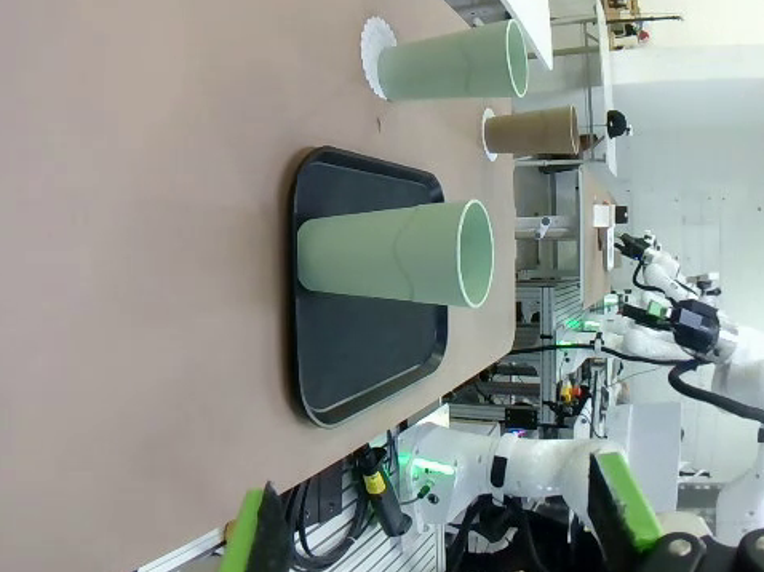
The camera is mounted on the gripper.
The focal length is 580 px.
- I'm curious how wide the brown cup is. Tell me briefly.
- About 7.3cm.
- Is it the brown cup or the black rectangular tray that's closer to the camera? Tell me briefly.
- The closer one is the black rectangular tray.
- The length of the brown cup is what? Tell me briefly.
- Roughly 16.7cm at its longest.
